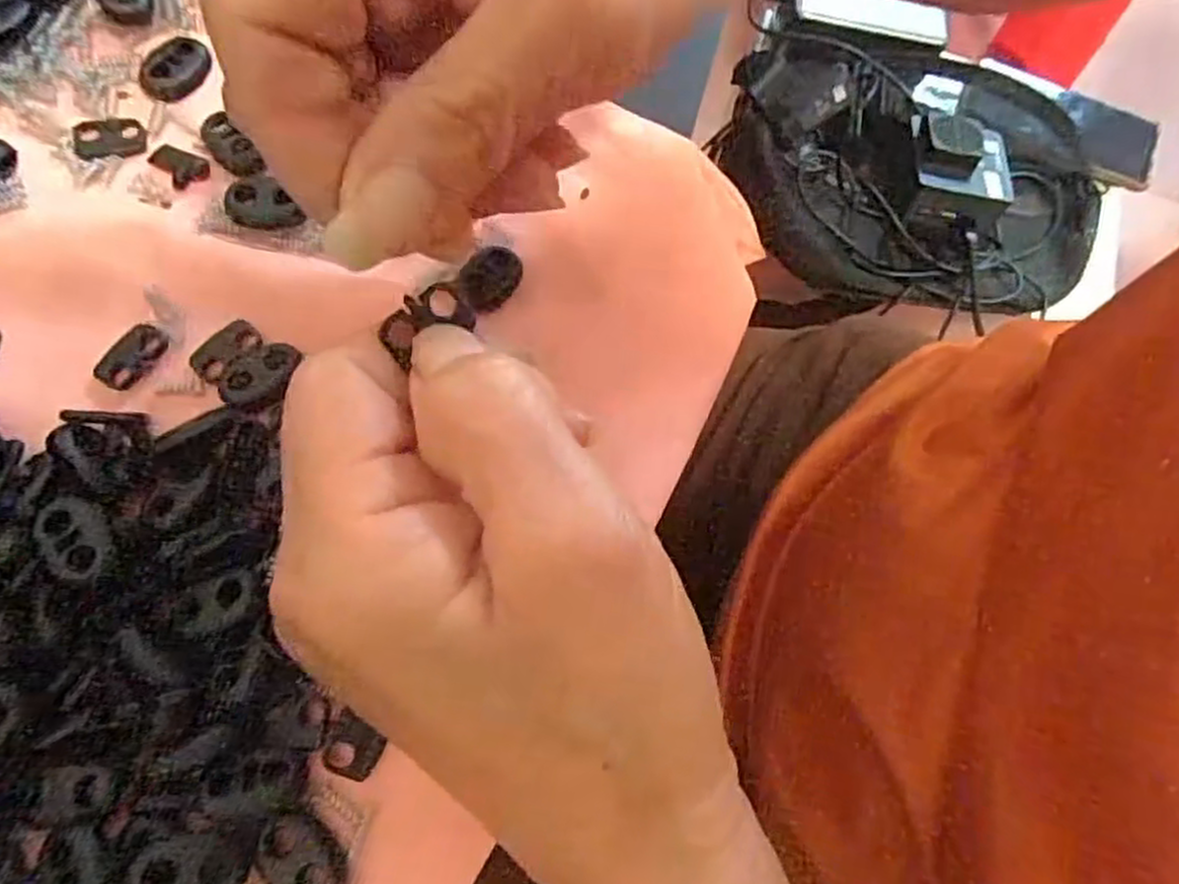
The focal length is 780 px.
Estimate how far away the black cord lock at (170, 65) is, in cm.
22.7
